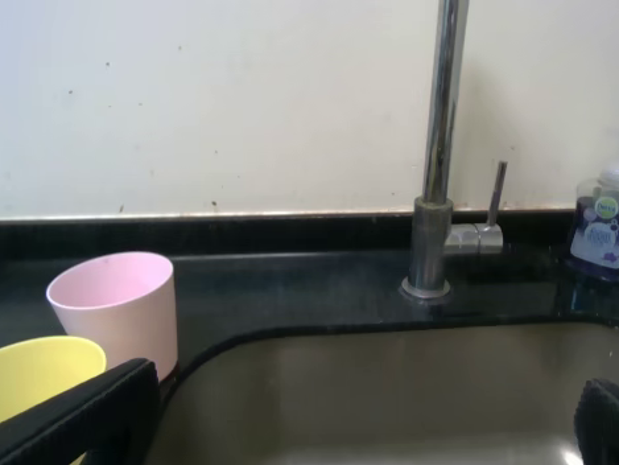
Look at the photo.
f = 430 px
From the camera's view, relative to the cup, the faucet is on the right.
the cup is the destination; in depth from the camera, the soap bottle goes closer
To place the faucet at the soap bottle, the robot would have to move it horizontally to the right in the image.
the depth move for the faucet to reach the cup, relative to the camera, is closer
